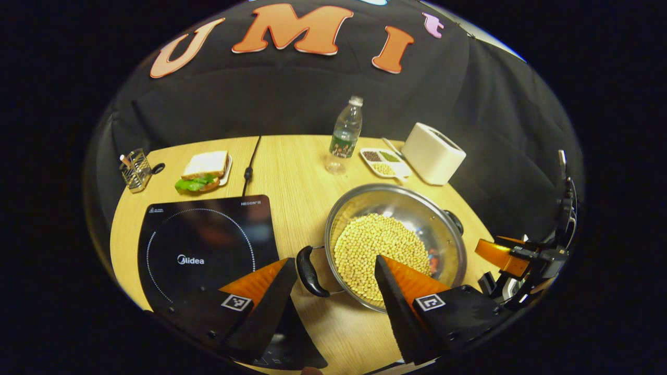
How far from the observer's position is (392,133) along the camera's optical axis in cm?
66.2

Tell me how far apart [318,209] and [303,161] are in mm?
163

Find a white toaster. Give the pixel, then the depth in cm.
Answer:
(432, 153), 41.8 cm

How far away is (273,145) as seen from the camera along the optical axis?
0.414 metres

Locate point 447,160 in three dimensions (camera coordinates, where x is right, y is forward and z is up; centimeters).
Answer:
(30.5, 37.1, 8.8)

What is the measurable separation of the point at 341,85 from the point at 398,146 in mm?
350

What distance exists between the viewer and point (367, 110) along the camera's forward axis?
55.4 centimetres

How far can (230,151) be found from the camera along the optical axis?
0.350 metres

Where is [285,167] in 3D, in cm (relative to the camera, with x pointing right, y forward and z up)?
(-10.3, 33.9, 5.1)

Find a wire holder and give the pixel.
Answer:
(135, 169)

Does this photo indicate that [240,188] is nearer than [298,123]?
Yes

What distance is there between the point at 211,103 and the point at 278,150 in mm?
327

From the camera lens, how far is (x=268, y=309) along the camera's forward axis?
6.1 centimetres

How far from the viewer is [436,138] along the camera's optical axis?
1.336 feet

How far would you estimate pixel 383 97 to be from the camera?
1.726ft

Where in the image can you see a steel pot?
(400,200)

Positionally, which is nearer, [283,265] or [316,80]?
[283,265]

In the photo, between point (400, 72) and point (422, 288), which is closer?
point (422, 288)

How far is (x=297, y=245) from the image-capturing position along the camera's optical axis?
204 mm

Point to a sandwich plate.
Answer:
[204, 171]

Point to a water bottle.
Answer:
(345, 133)

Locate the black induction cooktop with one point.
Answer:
(203, 250)

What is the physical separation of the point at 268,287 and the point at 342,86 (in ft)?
1.977
